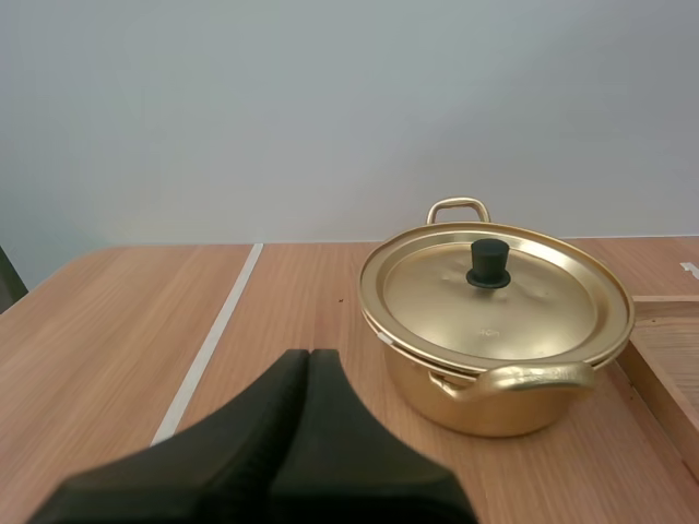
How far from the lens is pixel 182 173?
458mm

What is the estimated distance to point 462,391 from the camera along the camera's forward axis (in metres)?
0.223

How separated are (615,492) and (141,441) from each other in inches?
10.92

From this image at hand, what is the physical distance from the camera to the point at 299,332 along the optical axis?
355 millimetres

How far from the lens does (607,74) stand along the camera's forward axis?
383mm

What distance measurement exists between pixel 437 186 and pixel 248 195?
0.206 meters

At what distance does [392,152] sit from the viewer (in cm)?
43.5

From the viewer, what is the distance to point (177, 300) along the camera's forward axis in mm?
402

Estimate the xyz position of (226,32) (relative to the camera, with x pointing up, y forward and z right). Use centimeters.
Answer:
(20.7, 38.0, -11.8)

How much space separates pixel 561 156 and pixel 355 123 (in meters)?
0.212

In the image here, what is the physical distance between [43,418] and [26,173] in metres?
0.313

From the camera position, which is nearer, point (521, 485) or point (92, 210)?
point (521, 485)

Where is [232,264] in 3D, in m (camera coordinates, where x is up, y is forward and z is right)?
(-0.004, 0.457, -0.135)

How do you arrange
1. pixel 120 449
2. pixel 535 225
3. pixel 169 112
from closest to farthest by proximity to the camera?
pixel 120 449, pixel 169 112, pixel 535 225

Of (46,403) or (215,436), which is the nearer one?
(215,436)

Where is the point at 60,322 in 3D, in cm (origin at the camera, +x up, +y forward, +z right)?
(-5.6, 37.9, -26.8)

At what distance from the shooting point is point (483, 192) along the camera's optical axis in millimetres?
454

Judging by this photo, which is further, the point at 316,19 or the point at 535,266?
the point at 316,19

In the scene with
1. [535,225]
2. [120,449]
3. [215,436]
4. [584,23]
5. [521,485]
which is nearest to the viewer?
[215,436]

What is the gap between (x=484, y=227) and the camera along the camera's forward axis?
340 mm

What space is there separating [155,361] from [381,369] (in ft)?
0.577

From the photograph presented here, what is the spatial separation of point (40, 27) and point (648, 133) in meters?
0.582

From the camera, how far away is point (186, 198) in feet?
1.555
